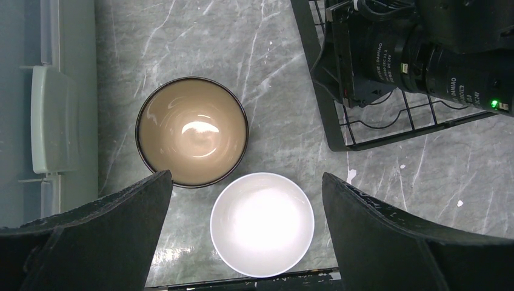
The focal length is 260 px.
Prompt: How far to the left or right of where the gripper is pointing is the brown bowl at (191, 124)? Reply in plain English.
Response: Taken left-right from the claw, the brown bowl at (191, 124) is located 8.0 cm to the left.

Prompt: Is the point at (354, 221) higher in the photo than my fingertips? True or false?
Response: False.

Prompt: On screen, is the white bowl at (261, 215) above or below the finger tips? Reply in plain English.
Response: In the picture, the white bowl at (261, 215) is below the finger tips.

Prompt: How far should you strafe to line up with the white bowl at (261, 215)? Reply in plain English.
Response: For the fingers to line up with the white bowl at (261, 215), the hand should shift 1.2 cm to the right.

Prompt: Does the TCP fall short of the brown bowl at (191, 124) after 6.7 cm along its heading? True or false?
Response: true

